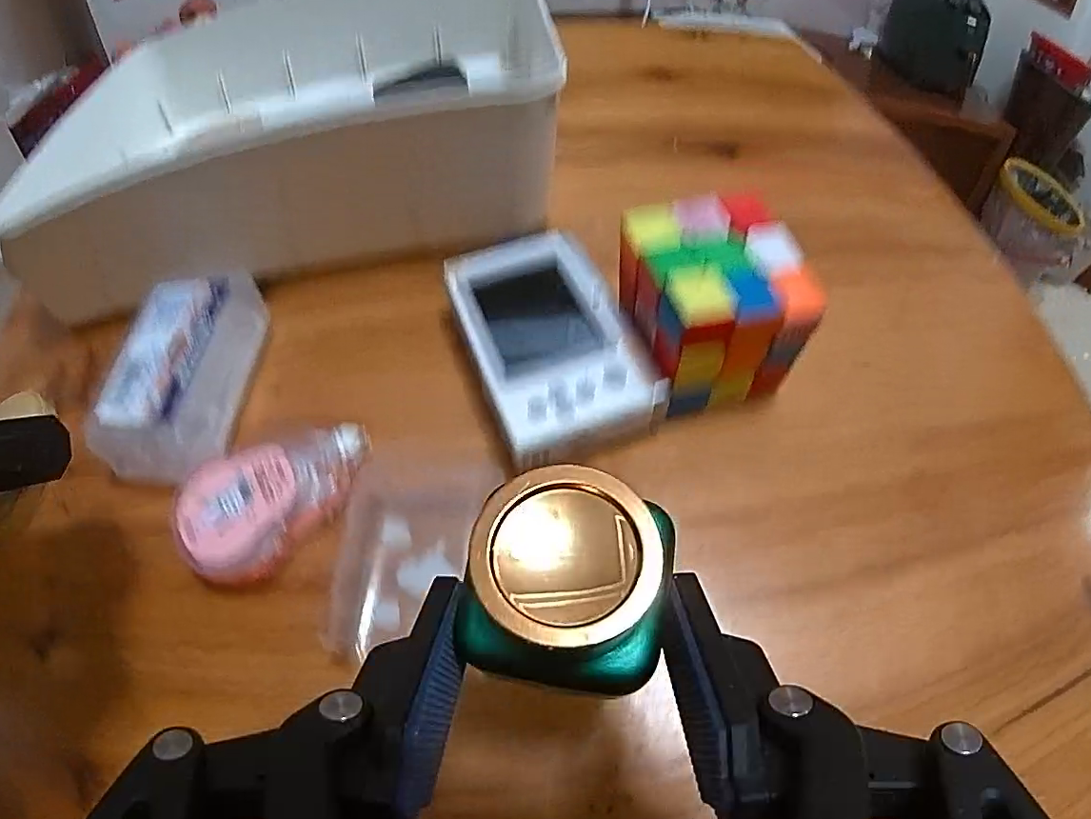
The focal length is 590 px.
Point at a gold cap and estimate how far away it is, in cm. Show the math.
Location: (565, 550)
Edges: (469, 556), (663, 556)
Span in the image = 663 - 469 = 194 px
True span ≈ 3.0 cm
Distance from the camera = focal length × true span / span in the image = 590 × 3.0 / 194 = 9.1 cm
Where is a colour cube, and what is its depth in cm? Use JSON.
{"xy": [724, 301], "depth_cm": 16.9}
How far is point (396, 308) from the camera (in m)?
0.242
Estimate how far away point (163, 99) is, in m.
0.323
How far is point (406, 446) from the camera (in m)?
0.208
